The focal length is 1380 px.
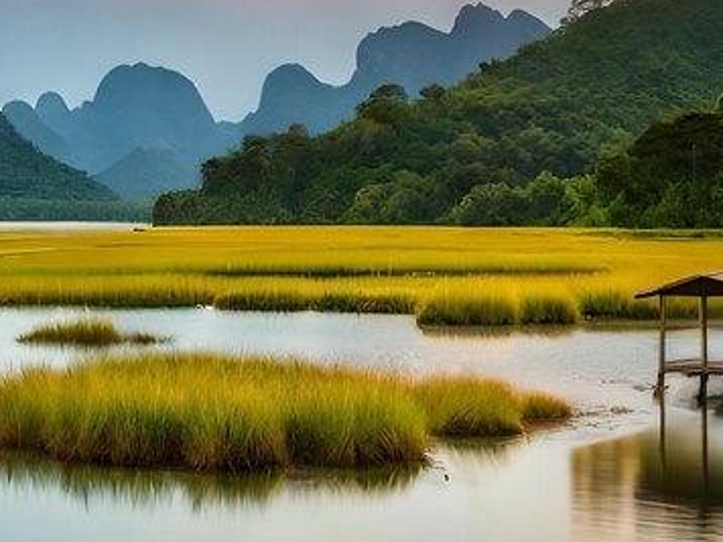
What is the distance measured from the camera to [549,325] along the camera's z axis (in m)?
43.1

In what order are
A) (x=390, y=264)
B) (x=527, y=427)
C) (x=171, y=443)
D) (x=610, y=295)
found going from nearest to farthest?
(x=171, y=443), (x=527, y=427), (x=610, y=295), (x=390, y=264)

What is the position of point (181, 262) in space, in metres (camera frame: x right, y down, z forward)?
(-9.17, -0.41, 70.23)

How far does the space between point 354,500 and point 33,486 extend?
14.2ft

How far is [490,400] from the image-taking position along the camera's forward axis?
22355 millimetres

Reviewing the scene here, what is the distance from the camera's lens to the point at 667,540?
14781 millimetres

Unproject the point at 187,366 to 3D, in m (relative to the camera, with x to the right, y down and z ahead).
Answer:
(-2.99, 1.65, 23.69)

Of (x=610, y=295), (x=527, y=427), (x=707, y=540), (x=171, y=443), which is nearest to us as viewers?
(x=707, y=540)

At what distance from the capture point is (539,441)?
71.2 feet

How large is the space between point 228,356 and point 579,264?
38774 millimetres

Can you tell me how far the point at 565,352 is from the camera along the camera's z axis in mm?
35475

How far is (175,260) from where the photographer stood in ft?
239

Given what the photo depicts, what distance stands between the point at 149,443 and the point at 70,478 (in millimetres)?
1166

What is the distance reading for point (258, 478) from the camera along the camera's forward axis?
1793 cm

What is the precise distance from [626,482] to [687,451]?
2.79 metres

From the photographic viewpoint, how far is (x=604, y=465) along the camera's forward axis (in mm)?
19382

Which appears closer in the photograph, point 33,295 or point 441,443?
point 441,443

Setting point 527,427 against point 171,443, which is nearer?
point 171,443

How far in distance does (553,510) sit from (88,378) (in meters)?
8.32

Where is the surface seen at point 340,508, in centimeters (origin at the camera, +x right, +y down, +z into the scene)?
(-25, 283, 1642)

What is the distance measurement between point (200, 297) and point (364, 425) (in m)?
35.1

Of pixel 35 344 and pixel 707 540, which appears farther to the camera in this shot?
pixel 35 344

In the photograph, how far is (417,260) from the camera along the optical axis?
68919 mm
